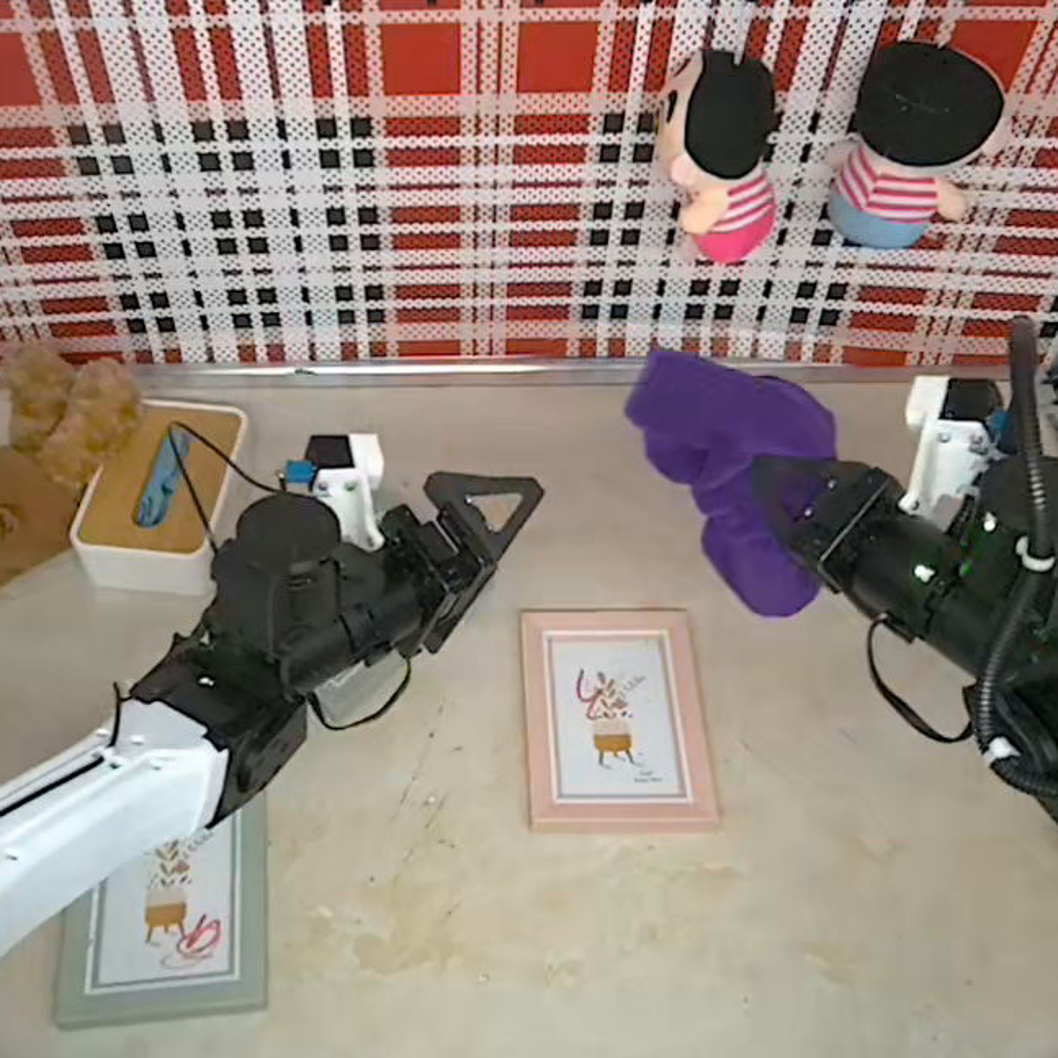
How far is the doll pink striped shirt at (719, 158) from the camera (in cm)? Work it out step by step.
Edge pixels: (714, 51), (724, 266)
True size ~ 17.5 cm
Apparent size = sqrt((724 - 714)**2 + (266 - 51)**2) = 215 px
Focal length ~ 1200 px
Depth = focal length * true size / apparent size = 1200 * 17.5 / 215 = 97.7 cm
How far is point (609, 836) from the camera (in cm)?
92.7
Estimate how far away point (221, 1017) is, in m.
0.842
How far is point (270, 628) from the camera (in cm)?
63.3
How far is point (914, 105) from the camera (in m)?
0.946
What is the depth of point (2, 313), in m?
1.223
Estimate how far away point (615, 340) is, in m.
1.283
